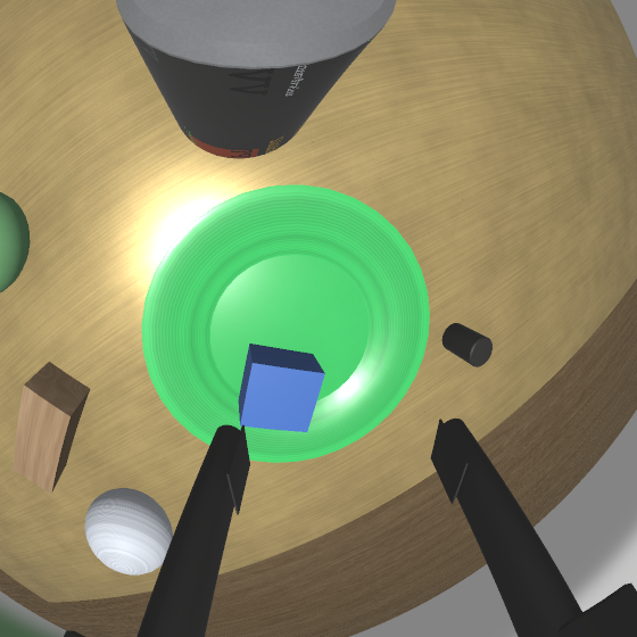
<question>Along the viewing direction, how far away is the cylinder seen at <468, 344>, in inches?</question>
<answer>7.4 inches, roughly.</answer>
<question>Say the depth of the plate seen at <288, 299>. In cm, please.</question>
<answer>Roughly 17.4 centimeters.</answer>
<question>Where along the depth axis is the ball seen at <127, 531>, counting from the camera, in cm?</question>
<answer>13.9 centimeters, roughly.</answer>
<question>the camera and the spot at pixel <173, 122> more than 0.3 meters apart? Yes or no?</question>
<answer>no</answer>
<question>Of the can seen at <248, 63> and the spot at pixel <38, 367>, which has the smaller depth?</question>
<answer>Looks like the can seen at <248, 63>.</answer>
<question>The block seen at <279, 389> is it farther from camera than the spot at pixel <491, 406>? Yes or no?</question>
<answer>no</answer>
